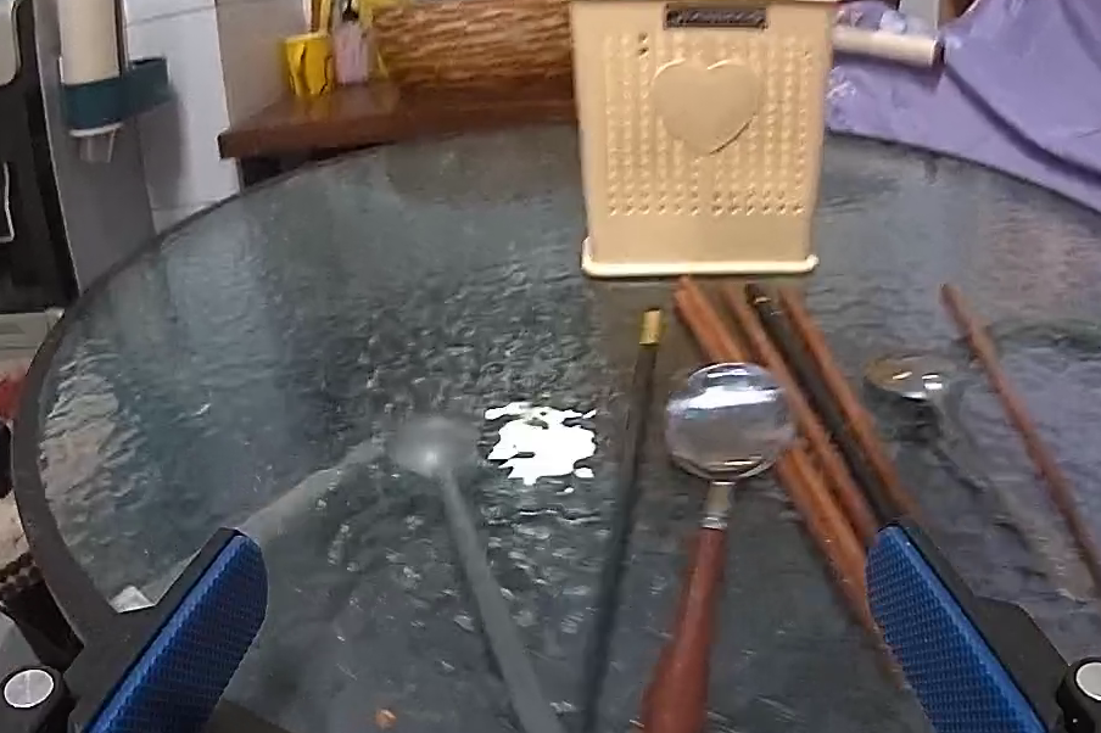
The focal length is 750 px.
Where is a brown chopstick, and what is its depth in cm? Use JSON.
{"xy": [967, 322], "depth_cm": 34.8}
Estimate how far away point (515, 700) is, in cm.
17.4
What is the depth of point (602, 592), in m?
0.210
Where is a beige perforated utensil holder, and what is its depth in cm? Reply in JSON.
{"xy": [703, 90], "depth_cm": 36.8}
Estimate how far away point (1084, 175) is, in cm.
74.3
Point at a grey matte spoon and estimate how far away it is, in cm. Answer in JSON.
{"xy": [432, 448], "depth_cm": 28.0}
